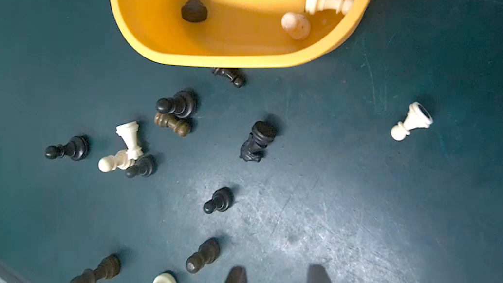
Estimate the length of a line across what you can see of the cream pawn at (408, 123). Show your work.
Actual size: about 2.5 cm
Edges: (392, 137), (425, 110)
Size in pixels = sqrt((425 - 392)^2 + (137 - 110)^2) = 43 px
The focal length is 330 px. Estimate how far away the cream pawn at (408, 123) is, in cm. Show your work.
Depth = focal length * actual size / size in pixels = 330 * 2.5 / 43 = 19.2 cm
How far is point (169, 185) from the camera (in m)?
0.276
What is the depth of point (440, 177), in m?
0.204
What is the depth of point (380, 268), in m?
0.216
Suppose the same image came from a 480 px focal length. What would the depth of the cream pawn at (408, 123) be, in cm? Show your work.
Depth = focal length * actual size / size in pixels = 480 * 2.5 / 43 = 27.9 cm
